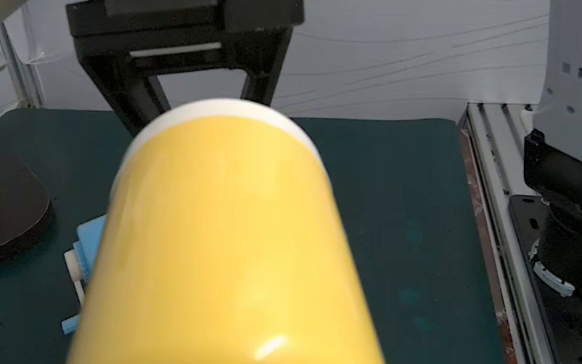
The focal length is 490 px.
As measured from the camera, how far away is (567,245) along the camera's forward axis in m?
0.420

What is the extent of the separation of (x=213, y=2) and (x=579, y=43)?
0.291 meters

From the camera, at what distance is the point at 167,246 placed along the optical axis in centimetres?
7.3

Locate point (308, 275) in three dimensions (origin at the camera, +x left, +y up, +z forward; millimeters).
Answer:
(-2, -13, 73)

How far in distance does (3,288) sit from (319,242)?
488 mm

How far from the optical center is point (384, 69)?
0.707 m

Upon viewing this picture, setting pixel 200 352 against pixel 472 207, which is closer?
pixel 200 352

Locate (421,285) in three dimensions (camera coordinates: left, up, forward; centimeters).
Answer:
(-11.2, -8.4, 46.0)

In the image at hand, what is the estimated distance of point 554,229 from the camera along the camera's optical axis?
42.9 cm

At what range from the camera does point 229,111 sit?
102mm

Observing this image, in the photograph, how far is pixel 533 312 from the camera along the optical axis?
0.435 m

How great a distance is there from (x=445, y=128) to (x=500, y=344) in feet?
1.030

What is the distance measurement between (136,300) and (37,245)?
514mm

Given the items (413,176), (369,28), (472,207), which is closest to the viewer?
(472,207)

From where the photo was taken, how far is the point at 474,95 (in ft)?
2.338

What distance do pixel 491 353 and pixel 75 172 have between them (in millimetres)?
503

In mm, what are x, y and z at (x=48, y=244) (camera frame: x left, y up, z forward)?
(265, -63, 512)

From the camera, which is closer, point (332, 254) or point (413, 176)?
point (332, 254)

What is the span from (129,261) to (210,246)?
13 millimetres

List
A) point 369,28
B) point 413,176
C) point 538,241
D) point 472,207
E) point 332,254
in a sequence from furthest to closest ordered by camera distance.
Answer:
point 369,28
point 413,176
point 472,207
point 538,241
point 332,254

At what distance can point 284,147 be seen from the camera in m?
0.099

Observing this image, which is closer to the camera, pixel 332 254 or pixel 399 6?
pixel 332 254

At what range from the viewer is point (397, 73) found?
0.708 m
